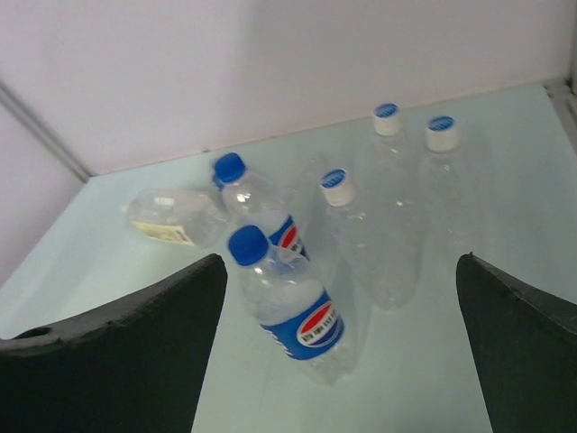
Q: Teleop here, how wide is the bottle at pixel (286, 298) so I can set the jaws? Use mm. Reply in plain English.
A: Edge to edge, the bottle at pixel (286, 298) spans 65 mm.
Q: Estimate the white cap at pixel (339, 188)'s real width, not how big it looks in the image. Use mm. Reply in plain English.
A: In reality, the white cap at pixel (339, 188) is 28 mm wide.
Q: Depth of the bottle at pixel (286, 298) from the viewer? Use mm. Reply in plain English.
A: From the lens, the bottle at pixel (286, 298) is about 331 mm away.
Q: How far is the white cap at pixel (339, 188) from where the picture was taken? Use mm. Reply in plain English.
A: The depth of the white cap at pixel (339, 188) is 348 mm.
